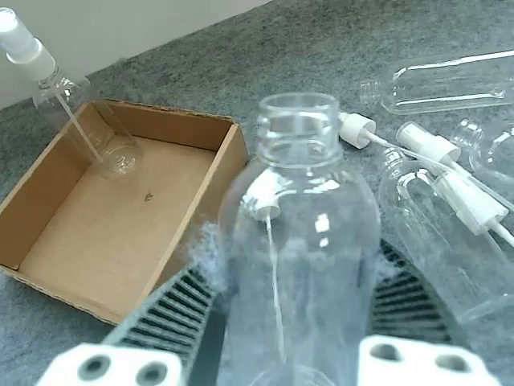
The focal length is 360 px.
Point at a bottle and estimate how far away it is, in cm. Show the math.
Pixel: (67, 100)
Edge pixels: (41, 113), (77, 78)
Apparent size = √((77 - 41)² + (113 - 78)²) = 50 px
Actual size ≈ 3.5 cm
Depth = focal length · actual size / apparent size = 360 · 3.5 / 50 = 25.2 cm
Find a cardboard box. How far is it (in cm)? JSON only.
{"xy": [95, 241], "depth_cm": 28.6}
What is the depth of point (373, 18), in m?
0.359
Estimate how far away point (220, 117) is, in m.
0.271
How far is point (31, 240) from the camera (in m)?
0.294
